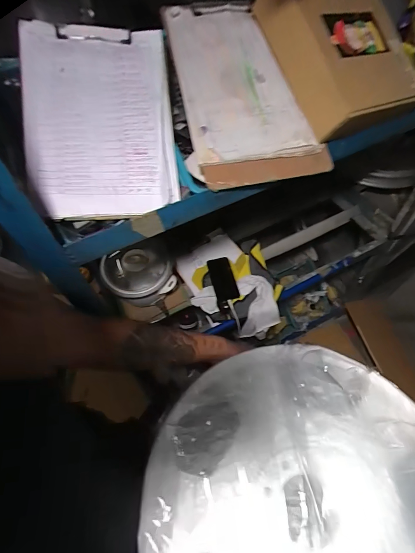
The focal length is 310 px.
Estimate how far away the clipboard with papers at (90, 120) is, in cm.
46.9
